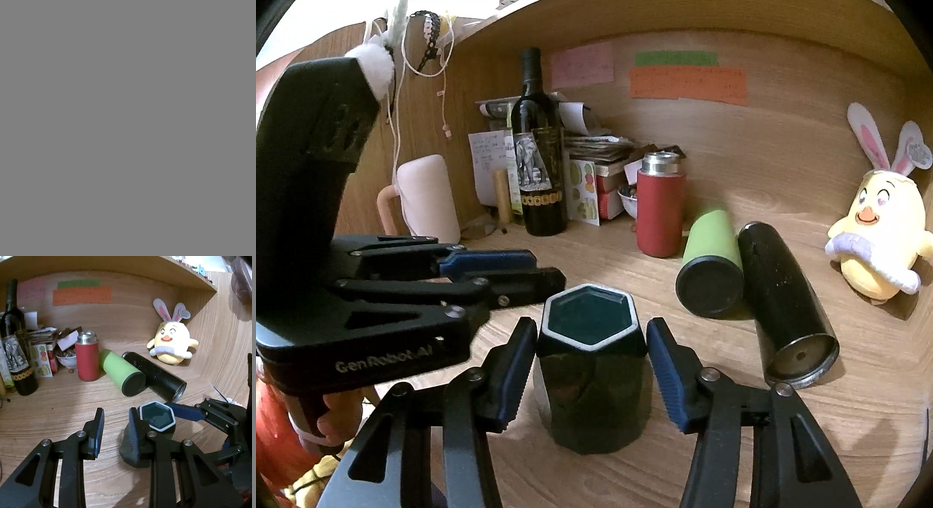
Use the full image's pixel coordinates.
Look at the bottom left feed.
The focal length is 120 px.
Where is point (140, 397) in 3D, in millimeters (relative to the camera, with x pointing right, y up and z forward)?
(36, -38, 289)

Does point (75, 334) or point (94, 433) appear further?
point (75, 334)

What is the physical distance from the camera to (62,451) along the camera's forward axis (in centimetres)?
6.1

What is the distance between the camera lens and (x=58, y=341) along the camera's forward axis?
1.008 ft

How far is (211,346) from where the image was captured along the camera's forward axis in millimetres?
355

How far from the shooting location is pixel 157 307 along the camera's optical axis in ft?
1.37

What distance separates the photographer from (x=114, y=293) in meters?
0.34

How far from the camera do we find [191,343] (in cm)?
38.6

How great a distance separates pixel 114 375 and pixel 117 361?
0.04m

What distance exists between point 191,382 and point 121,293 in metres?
0.42

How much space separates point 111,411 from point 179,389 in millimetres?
176

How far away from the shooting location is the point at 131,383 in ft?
0.86

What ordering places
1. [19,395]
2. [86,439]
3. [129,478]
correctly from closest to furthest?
[86,439] → [129,478] → [19,395]

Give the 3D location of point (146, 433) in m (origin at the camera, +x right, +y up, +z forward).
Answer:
(0.016, -0.038, 0.081)

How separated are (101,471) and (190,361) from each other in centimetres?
51.7

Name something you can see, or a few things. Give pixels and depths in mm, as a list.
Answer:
- wine bottle (18, 343): 166 mm
- plush chick (172, 345): 402 mm
- green tumbler (123, 372): 267 mm
- red flask (87, 358): 277 mm
- black flask (155, 376): 279 mm
- cup (155, 422): 125 mm

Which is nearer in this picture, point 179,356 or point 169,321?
point 179,356

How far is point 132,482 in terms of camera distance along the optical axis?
0.13 metres
